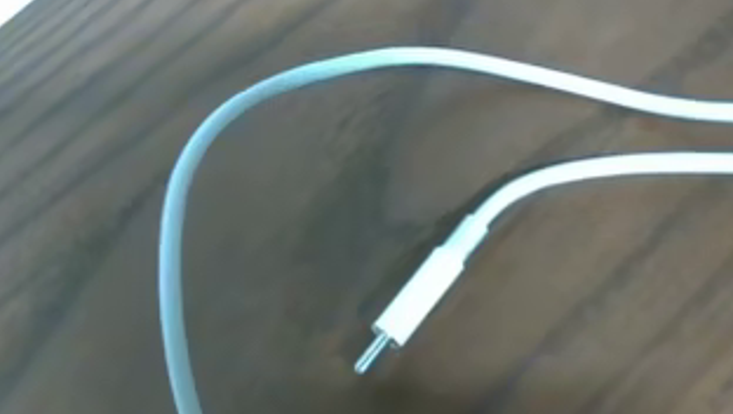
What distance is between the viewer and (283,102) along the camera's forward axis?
0.511 ft

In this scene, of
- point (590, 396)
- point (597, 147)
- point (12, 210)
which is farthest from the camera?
point (12, 210)

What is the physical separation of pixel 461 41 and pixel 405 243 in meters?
0.044

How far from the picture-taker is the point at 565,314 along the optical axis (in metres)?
0.122

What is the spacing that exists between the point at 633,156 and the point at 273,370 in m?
0.072

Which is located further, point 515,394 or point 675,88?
point 675,88

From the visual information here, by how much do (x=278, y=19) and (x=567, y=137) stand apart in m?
0.067

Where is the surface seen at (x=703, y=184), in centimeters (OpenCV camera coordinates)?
(5.7, -0.4, 12.7)

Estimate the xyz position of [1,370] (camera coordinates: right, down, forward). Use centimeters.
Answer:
(-6.8, 3.0, 14.1)

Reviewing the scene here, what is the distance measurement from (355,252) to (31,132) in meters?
0.079

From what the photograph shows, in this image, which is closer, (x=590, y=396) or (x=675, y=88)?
(x=590, y=396)

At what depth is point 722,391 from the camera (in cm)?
11.0

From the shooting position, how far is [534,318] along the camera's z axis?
12.3cm

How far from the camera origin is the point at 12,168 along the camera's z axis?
16.4 centimetres

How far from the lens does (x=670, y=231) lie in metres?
0.124

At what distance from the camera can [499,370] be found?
12.0cm

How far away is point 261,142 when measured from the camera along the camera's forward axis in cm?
15.2
